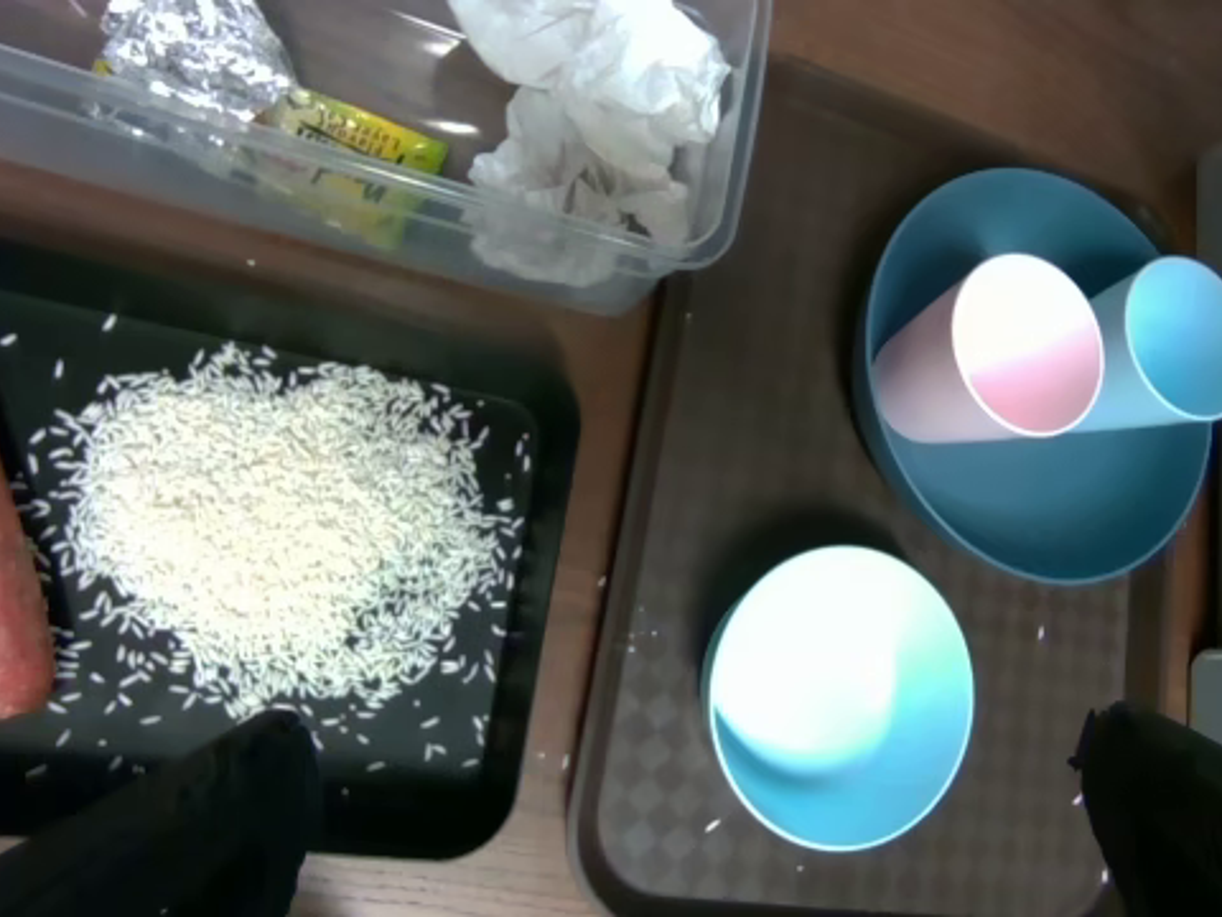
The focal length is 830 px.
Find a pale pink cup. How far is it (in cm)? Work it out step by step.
Position in the image: (1019, 393)
Endpoints: (982, 264), (993, 440)
Size in the image = sqrt((993 - 982)^2 + (440 - 264)^2) = 176 px
Actual size ≈ 7.2 cm
Distance = focal length * actual size / size in the image = 830 * 7.2 / 176 = 34.0 cm
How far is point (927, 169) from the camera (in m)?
0.447
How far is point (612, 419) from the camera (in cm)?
36.9
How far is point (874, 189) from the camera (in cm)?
43.3
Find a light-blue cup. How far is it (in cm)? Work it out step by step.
Position in the image: (1172, 317)
Endpoints: (1155, 261), (1167, 423)
Size in the image = sqrt((1167 - 1155)^2 + (423 - 261)^2) = 162 px
Actual size ≈ 7.5 cm
Distance = focal length * actual size / size in the image = 830 * 7.5 / 162 = 38.4 cm
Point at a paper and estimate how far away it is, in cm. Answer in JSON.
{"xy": [617, 64], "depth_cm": 32.4}
